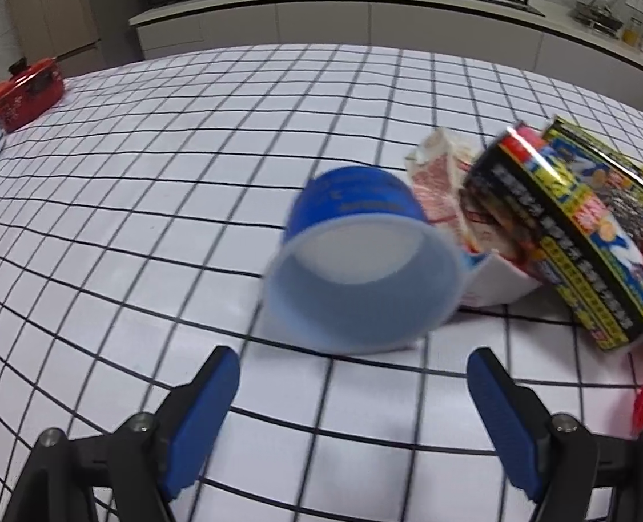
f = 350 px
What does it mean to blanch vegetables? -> Boil them briefly, then chill in ice water
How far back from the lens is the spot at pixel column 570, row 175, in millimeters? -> 133 millimetres
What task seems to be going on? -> Picking up or clearing items from a tiled counter
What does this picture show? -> A gripper with blue pads reaches toward a blue cup lying on its side on a white tiled surface, beside colourful packaging, with a red pot in the background.
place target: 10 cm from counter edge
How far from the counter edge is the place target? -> The place target is 10 cm from the counter edge.
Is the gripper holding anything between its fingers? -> No, nothing is held between the gripper's fingers.
